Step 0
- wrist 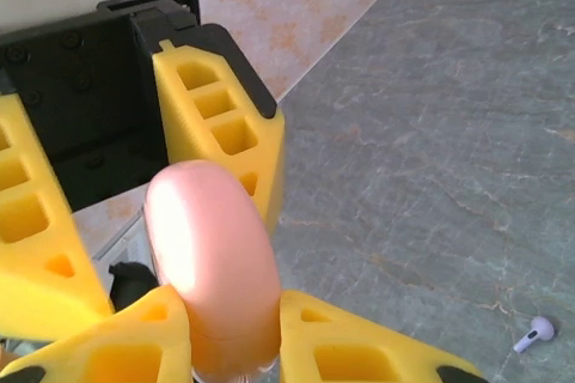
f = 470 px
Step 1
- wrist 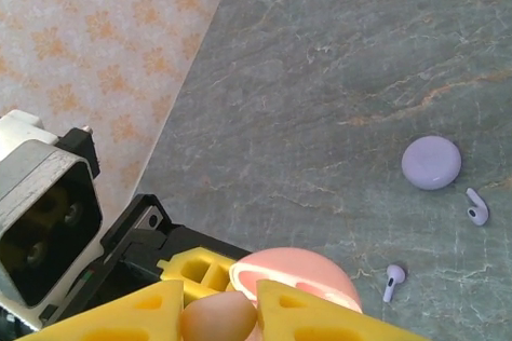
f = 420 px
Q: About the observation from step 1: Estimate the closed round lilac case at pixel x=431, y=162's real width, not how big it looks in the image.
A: The real width of the closed round lilac case at pixel x=431, y=162 is roughly 4.9cm.
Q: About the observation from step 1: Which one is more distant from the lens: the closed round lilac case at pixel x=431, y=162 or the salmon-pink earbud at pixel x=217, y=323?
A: Comparing how far the closed round lilac case at pixel x=431, y=162 and the salmon-pink earbud at pixel x=217, y=323 are from the camera, the farther is the closed round lilac case.
